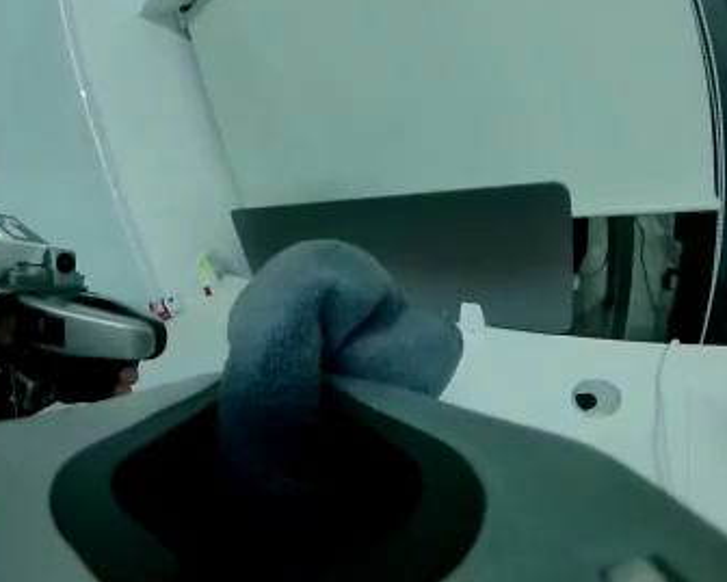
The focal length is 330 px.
Q: Along the viewing direction, how far away is pixel (161, 78) in inches? Leave out the unit.
A: 29.6
Q: What's the depth to pixel (91, 5) in inches? Leave out the unit.
A: 20.3
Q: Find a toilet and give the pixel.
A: Not in frame
Q: At which pixel can you see the bunched cloth, and how far away, in inches?
A: (327, 308), 4.0 inches
